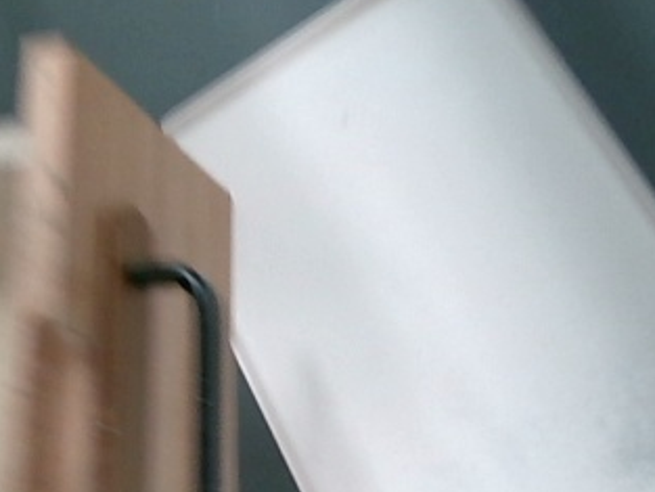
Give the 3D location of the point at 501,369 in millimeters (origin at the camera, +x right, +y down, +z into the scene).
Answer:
(106, 76, 494)

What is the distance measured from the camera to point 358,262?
21.07 inches

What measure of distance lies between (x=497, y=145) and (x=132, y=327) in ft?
1.092

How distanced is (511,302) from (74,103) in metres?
0.330

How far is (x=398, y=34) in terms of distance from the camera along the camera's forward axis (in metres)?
0.568

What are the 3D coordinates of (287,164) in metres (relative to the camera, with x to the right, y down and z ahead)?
(-0.028, -0.056, 0.566)

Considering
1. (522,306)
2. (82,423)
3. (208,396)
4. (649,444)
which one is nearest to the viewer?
(82,423)

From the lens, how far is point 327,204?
551mm

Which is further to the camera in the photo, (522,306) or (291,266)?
(291,266)

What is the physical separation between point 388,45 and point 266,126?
10.1 centimetres

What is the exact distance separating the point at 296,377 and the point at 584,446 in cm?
18.4

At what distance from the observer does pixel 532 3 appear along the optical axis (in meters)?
0.548

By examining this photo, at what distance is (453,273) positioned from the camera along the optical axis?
1.696 ft

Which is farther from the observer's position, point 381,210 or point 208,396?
point 381,210

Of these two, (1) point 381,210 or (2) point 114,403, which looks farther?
(1) point 381,210

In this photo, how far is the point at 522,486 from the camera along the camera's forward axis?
474 mm

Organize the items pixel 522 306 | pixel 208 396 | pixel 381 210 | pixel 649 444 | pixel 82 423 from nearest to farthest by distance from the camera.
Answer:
pixel 82 423 → pixel 208 396 → pixel 649 444 → pixel 522 306 → pixel 381 210

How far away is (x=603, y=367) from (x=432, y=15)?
10.30 inches

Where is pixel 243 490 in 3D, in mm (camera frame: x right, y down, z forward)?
(-55, 161, 517)

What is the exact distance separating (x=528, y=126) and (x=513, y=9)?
3.30 inches

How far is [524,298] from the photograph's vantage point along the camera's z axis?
1.645 ft

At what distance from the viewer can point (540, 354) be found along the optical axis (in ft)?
1.608

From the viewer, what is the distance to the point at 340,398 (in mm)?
516
